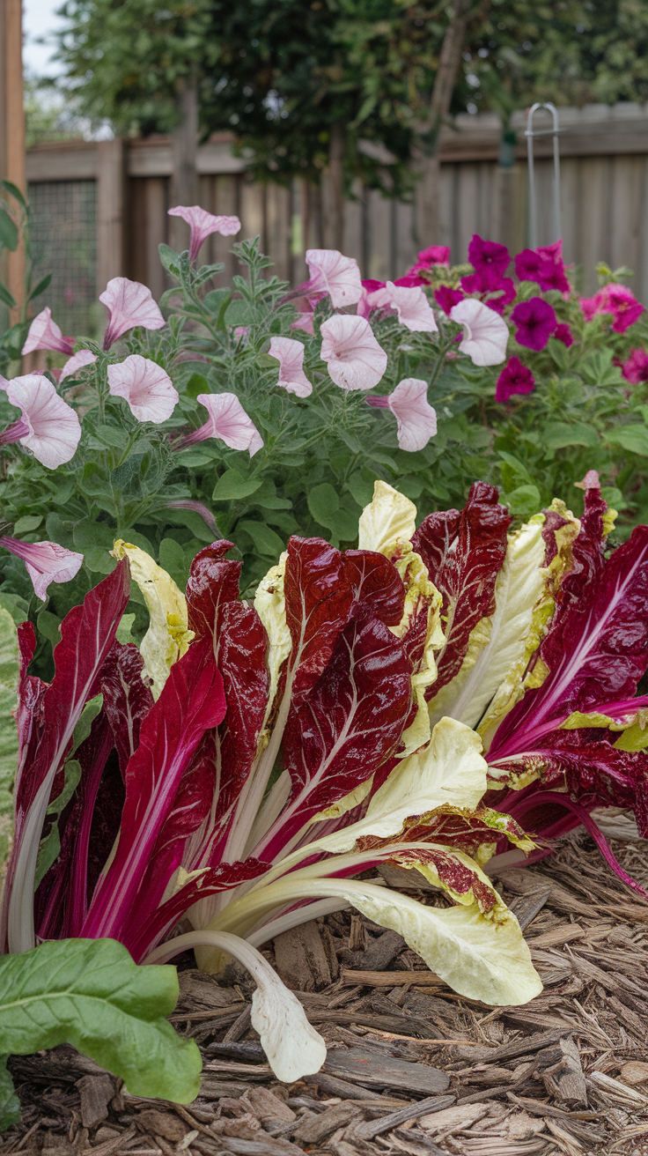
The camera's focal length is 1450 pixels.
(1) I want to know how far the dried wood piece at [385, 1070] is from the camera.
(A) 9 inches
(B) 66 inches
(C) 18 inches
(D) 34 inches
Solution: D
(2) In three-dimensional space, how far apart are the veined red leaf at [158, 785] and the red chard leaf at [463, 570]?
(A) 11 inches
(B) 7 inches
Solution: A
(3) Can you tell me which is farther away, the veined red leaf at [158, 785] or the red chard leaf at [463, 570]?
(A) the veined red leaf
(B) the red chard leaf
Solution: B
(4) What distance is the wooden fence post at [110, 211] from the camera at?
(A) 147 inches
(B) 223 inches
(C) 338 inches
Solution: A
